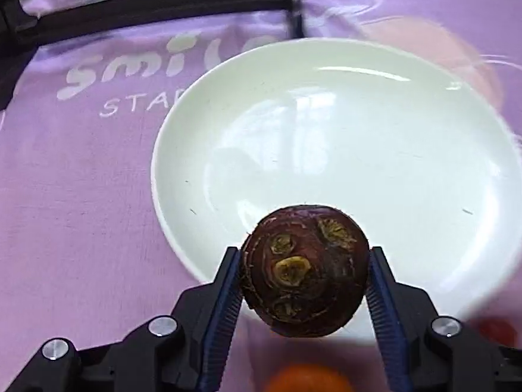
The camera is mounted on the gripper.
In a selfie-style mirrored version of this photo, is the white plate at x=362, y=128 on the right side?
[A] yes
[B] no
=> B
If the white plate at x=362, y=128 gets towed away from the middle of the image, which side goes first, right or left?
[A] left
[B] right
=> B
